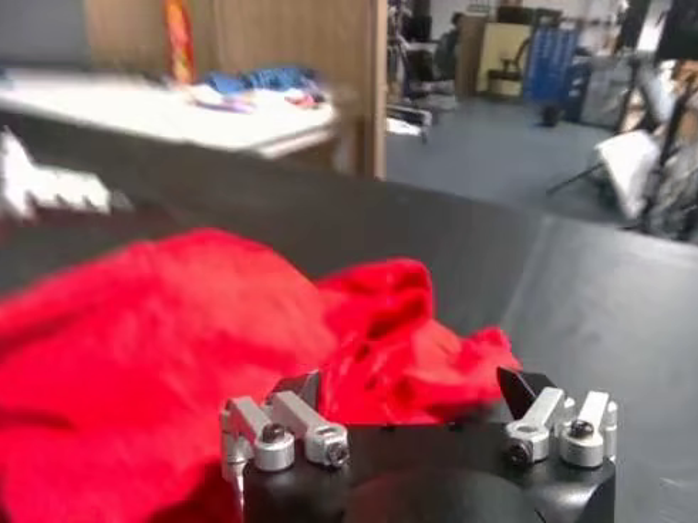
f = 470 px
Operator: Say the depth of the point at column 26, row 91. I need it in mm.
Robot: Roughly 1137 mm.
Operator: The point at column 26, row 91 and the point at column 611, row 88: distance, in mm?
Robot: Roughly 5732 mm.
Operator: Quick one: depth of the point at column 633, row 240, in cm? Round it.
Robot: Roughly 46 cm.
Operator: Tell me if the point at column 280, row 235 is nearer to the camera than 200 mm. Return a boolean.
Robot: False
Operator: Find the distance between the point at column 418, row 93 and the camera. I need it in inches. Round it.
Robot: Roughly 232 in.
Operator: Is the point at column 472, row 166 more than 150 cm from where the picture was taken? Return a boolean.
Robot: True
